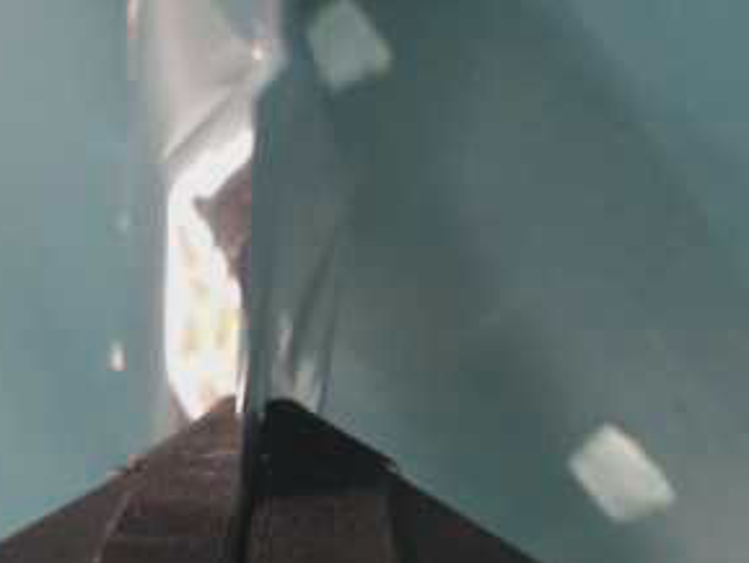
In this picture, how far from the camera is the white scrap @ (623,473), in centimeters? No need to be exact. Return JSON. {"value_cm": 29}
